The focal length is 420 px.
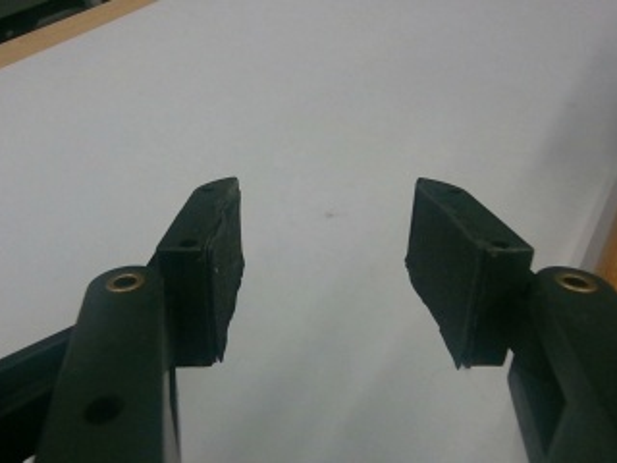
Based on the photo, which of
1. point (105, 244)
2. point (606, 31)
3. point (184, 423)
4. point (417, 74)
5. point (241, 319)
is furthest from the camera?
point (606, 31)

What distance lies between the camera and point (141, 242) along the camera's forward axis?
0.680 feet

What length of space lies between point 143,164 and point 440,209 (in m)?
0.203

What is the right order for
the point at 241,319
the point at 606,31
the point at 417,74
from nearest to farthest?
the point at 241,319 → the point at 417,74 → the point at 606,31

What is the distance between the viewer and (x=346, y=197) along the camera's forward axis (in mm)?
230

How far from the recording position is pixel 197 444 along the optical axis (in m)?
0.145

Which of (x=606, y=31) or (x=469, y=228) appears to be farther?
(x=606, y=31)

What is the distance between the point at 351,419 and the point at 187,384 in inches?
2.49

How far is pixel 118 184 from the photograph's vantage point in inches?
9.28

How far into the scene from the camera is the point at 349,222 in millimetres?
217

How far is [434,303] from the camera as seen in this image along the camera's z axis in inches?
3.78

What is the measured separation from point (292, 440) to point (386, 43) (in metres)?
0.327

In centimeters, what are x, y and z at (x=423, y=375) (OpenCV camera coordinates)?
(4.5, 5.6, 16.3)

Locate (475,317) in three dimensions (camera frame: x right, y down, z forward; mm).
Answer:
(32, 17, 81)

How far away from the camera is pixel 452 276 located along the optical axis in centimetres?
8.8

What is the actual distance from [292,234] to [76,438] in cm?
16.7

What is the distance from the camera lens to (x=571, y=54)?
34.8 cm

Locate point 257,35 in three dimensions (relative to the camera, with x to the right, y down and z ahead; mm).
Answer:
(-46, -175, 371)

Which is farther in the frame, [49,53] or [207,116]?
[49,53]

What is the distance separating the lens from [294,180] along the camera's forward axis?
23.9 centimetres

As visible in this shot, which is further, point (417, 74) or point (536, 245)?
point (417, 74)

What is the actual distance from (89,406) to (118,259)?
0.530 feet

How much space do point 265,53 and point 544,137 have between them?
0.222 metres
